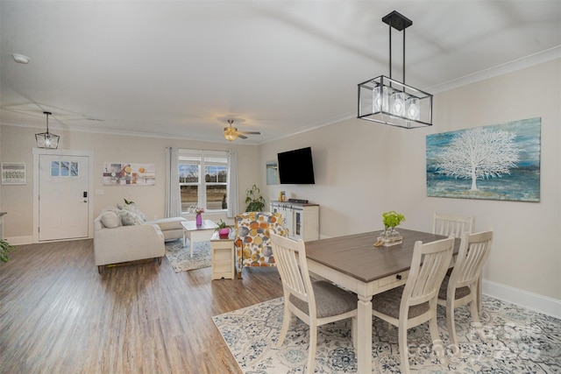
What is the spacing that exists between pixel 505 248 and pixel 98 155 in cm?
745

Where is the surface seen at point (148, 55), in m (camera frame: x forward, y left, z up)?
(2.47, 1.29, 1.29)

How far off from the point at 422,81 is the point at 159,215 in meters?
6.18

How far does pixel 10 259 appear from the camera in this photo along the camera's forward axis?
4199 mm

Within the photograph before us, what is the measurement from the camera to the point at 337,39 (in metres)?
2.20

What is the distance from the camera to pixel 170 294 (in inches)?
118

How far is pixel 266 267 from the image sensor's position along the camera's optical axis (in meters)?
3.96

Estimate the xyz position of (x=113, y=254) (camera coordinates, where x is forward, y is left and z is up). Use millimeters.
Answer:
(3736, 2468, -997)

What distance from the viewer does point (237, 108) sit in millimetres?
4191

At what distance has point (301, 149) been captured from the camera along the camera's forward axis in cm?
567

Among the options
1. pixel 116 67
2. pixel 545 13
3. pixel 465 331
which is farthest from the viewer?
pixel 116 67

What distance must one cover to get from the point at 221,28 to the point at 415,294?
8.10 feet

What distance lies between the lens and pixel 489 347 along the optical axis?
2.03m

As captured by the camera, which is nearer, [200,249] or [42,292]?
[42,292]

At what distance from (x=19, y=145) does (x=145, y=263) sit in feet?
12.7

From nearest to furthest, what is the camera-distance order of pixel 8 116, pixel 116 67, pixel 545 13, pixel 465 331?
pixel 545 13 < pixel 465 331 < pixel 116 67 < pixel 8 116

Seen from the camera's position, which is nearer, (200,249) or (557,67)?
(557,67)

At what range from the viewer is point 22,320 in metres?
2.43

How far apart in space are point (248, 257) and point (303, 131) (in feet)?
11.2

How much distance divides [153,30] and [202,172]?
5267 mm

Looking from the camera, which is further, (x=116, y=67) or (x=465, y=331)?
(x=116, y=67)

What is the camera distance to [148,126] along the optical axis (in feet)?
18.2

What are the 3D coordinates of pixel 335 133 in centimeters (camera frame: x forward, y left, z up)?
(498, -108, 105)
